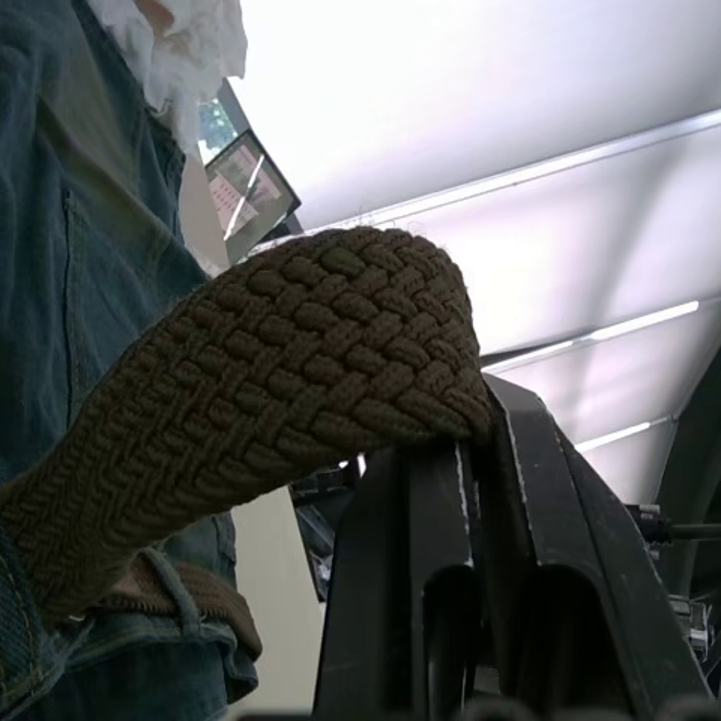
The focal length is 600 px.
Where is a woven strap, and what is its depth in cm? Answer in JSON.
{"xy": [329, 349], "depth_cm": 7.3}
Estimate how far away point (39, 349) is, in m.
0.243
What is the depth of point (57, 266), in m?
0.282
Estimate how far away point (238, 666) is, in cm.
27.1
